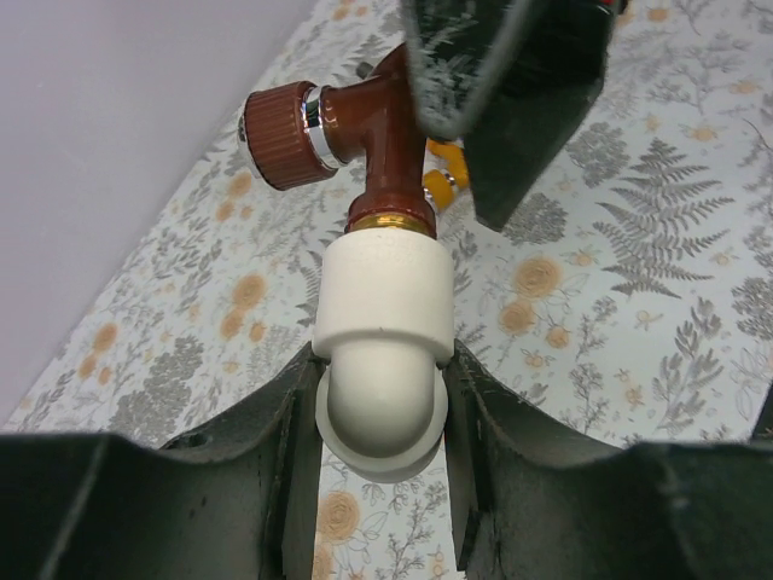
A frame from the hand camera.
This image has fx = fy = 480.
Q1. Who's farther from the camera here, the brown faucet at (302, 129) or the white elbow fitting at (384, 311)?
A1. The brown faucet.

